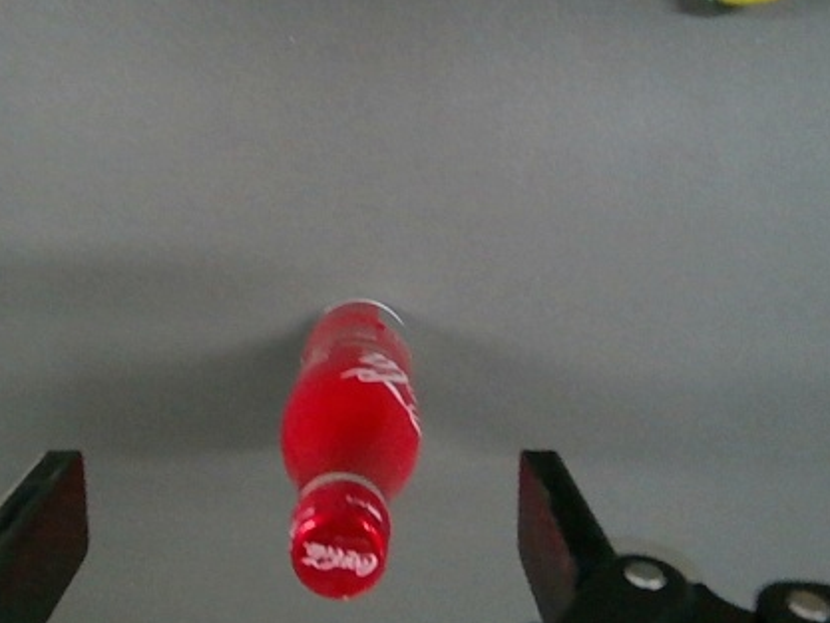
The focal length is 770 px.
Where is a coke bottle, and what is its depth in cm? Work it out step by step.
Location: (353, 422)
Edge pixels: (283, 449), (416, 449)
Span in the image = 416 − 283 = 133 px
True span ≈ 4.6 cm
Depth = focal length × true span ÷ span in the image = 770 × 4.6 ÷ 133 = 26.6 cm
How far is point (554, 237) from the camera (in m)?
0.383
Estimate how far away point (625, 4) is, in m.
0.369
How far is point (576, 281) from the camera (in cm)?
38.5
